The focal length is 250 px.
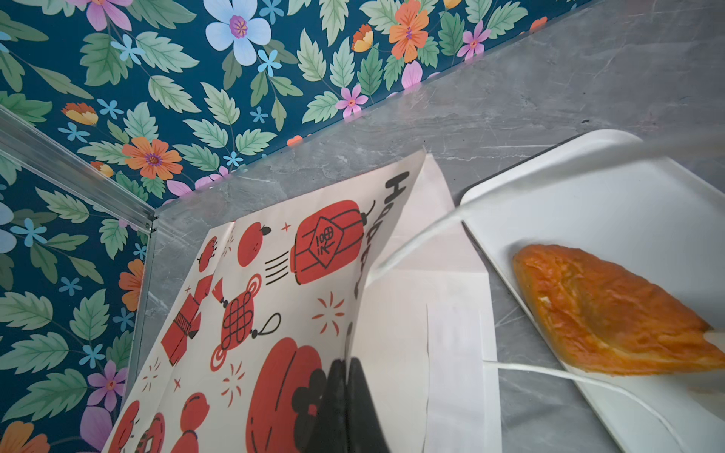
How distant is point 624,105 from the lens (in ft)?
1.095

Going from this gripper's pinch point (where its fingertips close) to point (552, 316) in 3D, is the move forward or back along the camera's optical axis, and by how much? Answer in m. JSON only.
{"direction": "forward", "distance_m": 0.129}

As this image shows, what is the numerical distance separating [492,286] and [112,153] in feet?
1.990

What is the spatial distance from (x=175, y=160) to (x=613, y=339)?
62.8cm

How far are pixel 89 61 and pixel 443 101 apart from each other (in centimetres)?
51.5

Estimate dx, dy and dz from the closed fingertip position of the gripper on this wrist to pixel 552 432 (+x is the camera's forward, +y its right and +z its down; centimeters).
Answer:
(11.9, 17.4, 10.9)

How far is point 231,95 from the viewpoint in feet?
1.371

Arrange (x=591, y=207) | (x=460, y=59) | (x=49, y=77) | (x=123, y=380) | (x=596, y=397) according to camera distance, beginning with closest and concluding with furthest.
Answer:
(x=596, y=397) < (x=591, y=207) < (x=49, y=77) < (x=123, y=380) < (x=460, y=59)

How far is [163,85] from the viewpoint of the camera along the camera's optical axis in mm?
381

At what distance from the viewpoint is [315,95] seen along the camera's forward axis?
1.499 ft

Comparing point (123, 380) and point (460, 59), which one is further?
point (460, 59)

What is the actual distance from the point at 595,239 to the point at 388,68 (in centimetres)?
39.1

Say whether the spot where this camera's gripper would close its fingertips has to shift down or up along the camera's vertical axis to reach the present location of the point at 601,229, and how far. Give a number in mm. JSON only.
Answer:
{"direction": "up", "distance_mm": 51}

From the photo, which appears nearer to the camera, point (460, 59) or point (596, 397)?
point (596, 397)

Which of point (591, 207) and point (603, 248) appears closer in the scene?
point (603, 248)

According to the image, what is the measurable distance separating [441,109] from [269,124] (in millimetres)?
307

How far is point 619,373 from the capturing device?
0.202m

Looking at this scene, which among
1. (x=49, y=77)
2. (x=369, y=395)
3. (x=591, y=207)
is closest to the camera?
(x=369, y=395)

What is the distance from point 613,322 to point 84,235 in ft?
2.272

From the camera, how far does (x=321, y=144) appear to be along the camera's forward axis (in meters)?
0.461

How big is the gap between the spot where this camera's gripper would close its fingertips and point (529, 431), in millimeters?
228

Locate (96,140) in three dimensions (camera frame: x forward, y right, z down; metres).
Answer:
(0.409, -0.407, -0.135)

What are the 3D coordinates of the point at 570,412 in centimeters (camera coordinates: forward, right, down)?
(21.5, 19.0, 14.6)

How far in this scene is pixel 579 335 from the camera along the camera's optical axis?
8.28 inches

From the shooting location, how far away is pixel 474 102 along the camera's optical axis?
1.345 feet

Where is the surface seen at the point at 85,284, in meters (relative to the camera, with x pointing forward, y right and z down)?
(0.399, -0.415, 0.080)

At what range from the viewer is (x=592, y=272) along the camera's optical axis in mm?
224
